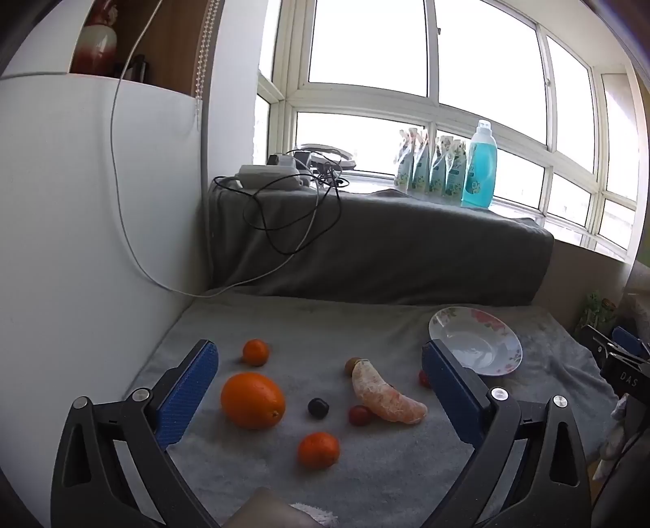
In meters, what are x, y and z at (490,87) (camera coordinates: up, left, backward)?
(1.001, -0.937, -0.849)

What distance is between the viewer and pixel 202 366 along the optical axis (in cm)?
9.2

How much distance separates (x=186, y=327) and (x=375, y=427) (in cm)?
31.9

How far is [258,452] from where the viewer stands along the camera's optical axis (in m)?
0.20

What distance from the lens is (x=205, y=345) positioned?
99mm

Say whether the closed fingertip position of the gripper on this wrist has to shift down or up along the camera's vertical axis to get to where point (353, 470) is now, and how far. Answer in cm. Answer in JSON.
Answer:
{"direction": "down", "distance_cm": 16.2}

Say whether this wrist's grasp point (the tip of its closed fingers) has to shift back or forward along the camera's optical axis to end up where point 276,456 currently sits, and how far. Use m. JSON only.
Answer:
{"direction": "forward", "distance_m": 0.067}

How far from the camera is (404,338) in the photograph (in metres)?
0.38

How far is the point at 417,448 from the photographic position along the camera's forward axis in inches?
8.00

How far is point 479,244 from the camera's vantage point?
44.4 centimetres

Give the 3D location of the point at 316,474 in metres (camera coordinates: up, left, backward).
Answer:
(-0.197, 0.003, -0.181)

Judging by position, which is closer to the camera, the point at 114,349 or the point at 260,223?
the point at 114,349

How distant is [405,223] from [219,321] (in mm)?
373

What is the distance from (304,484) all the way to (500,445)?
0.696 feet

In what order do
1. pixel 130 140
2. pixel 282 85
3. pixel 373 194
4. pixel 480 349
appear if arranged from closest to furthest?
pixel 130 140, pixel 480 349, pixel 373 194, pixel 282 85

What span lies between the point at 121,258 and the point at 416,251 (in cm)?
48.6

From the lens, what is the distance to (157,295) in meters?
0.32

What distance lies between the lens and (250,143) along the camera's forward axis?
625 mm

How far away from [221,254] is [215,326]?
15.9cm

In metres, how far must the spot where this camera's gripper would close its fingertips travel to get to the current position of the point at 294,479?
0.17

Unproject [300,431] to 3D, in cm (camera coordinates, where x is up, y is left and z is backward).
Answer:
(-17.4, 2.2, -22.9)

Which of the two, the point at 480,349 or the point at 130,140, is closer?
the point at 130,140

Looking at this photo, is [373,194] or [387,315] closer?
[387,315]

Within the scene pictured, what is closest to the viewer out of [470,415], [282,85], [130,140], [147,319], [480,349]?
[470,415]

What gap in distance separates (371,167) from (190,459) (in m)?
1.22

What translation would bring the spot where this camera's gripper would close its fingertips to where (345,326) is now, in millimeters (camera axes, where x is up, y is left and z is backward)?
(-59, -42, -277)

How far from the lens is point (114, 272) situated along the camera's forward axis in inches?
8.89
